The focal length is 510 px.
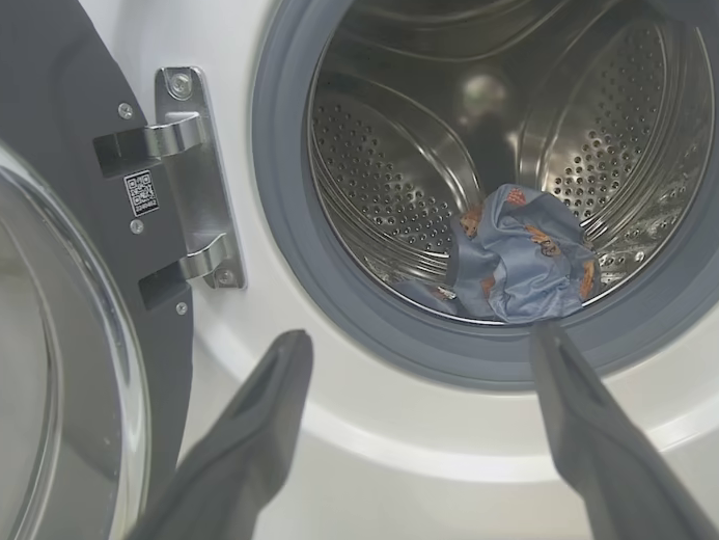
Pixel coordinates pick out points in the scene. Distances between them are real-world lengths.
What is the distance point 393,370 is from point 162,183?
205mm

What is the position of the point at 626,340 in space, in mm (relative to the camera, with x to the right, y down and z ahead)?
(193, 52, 352)

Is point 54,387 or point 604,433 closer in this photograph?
point 604,433

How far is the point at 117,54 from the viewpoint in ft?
0.977

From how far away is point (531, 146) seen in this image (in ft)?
2.092

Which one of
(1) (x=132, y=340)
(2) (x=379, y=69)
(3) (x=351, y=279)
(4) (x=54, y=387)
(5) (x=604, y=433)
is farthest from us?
(2) (x=379, y=69)

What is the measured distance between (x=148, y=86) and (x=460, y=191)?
442 mm

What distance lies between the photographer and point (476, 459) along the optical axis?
41.2 centimetres

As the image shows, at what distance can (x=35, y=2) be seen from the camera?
224 millimetres

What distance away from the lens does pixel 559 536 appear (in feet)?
1.396

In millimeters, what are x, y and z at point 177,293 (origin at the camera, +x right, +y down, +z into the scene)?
(-105, 14, 314)

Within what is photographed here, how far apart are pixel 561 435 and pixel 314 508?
40.6 centimetres

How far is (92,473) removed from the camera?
211mm

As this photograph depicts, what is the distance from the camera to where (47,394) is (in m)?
0.253

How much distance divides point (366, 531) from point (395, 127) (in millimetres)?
466

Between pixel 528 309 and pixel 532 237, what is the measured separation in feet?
0.217

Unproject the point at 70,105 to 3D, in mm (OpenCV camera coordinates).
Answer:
(-126, -72, 243)

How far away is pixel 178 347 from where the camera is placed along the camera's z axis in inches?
12.48

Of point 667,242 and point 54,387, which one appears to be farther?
point 667,242

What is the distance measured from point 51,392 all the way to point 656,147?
26.42 inches

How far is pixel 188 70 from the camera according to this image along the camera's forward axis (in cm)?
30.8

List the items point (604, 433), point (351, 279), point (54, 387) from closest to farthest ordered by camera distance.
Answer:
point (604, 433) < point (54, 387) < point (351, 279)

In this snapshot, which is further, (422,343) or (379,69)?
(379,69)
